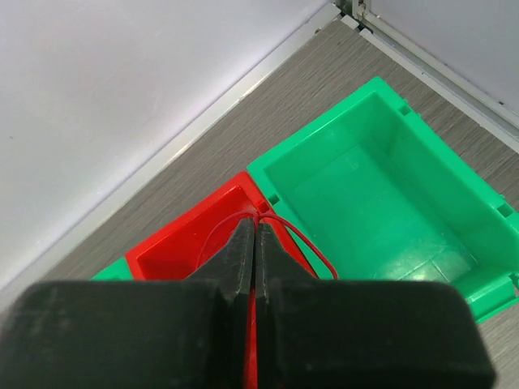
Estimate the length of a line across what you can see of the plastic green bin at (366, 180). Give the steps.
True size ≈ 18.3 cm
Edge pixels: (309, 125), (496, 312)
Apparent size = √((496 - 309)² + (312 - 125)²) = 264 px
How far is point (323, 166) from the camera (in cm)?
30.2
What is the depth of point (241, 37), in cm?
33.7
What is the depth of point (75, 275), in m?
0.355
